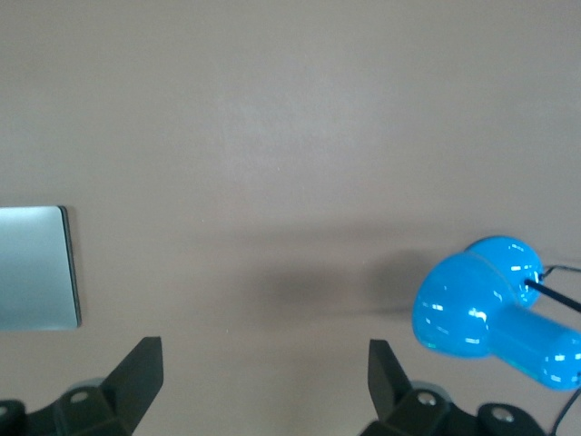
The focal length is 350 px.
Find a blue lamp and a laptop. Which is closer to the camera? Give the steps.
Blue lamp: at (490, 310), depth ≈ 32.7 cm
Laptop: at (37, 269), depth ≈ 58.3 cm
Depths: 32.7 < 58.3
Closer: blue lamp
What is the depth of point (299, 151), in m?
0.550
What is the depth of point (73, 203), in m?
0.573
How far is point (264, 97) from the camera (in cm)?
54.0
